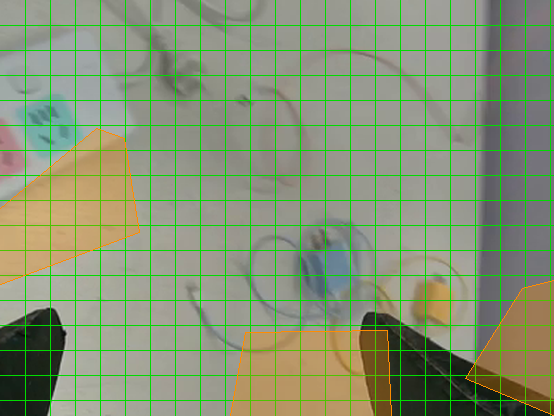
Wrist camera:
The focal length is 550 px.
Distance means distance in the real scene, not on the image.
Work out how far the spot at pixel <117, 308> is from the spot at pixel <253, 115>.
216 mm

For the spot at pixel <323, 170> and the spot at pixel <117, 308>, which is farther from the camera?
The spot at pixel <323, 170>

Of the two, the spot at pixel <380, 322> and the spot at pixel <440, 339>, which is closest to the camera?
The spot at pixel <380, 322>

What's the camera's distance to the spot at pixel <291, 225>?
532 mm

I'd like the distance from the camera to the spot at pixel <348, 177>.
594 mm

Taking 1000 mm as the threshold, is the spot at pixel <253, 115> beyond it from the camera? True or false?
False

